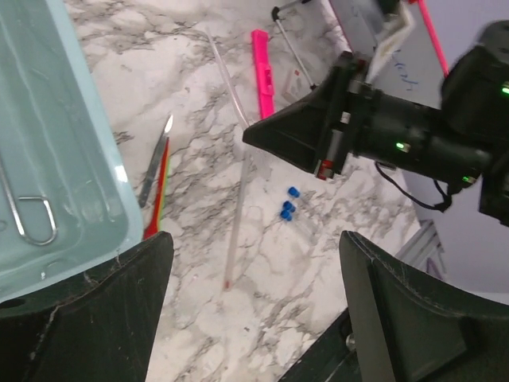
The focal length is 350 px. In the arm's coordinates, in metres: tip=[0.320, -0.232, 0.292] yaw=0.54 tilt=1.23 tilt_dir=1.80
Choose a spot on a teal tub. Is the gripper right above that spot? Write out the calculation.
Teal tub: pixel (47, 119)
Spot straight below the gripper: (91, 263)
Error right in the picture ≈ -0.059 m
Error up in the picture ≈ 0.139 m
Picture right, in the arm's axes = (cos(yaw), sin(yaw)) = (cos(0.54), sin(0.54)) = (0.858, 0.514)
Picture up, in the arm's axes = (-sin(yaw), cos(yaw)) = (-0.514, 0.858)
Move = error right × picture right + error up × picture up = -0.059 × (0.858, 0.514) + 0.139 × (-0.514, 0.858) = (-0.122, 0.089) m
Goal = tip + move = (0.320, -0.232) + (-0.122, 0.089) = (0.198, -0.143) m
Distance to move = √((-0.122)² + 0.089²) = 0.151 m
Lined up (within 0.02 m)? 0.151 ≥ 0.02, so no
